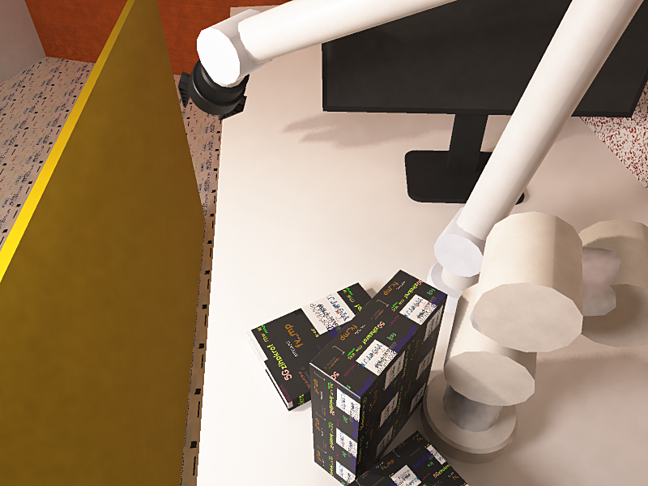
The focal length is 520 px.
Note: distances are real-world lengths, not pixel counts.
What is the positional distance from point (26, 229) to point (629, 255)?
76.2cm

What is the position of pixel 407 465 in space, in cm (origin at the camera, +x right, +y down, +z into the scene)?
(9.1, 24.0, 56.0)

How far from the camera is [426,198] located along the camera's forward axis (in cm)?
97.9

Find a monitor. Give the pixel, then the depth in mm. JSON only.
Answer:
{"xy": [469, 78], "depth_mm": 894}

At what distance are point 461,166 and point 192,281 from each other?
1261 millimetres

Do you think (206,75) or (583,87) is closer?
(583,87)

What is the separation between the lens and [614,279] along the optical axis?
18.59 inches

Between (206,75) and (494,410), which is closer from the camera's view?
(494,410)

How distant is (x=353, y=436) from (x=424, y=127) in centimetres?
84.1

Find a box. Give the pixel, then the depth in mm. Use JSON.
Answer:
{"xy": [373, 376], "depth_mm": 470}

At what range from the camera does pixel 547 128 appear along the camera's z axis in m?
0.557

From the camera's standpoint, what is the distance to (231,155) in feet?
3.646

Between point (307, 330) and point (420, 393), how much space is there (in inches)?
7.15

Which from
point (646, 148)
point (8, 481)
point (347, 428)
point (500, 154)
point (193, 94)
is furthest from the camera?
point (646, 148)

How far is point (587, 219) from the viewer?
0.942m

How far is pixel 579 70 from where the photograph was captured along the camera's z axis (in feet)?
1.657

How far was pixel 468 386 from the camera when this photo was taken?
0.532 m

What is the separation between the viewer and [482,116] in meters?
0.952

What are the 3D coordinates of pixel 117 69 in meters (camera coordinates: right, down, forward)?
(-0.497, -0.418, 1.248)
